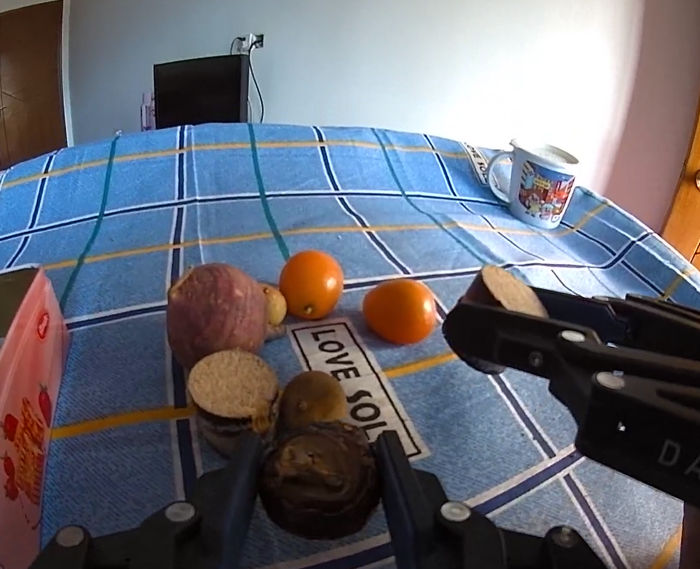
Is the surface at (101, 267) farther from the camera than the surface at (513, 126), or is it the other way around?
The surface at (513, 126)

Is the separation between the surface at (29, 449) and the camera under 5 centimeters? (yes/no)
No

Identify the one closer to the camera: the surface at (223, 491) or the surface at (375, 105).
The surface at (223, 491)

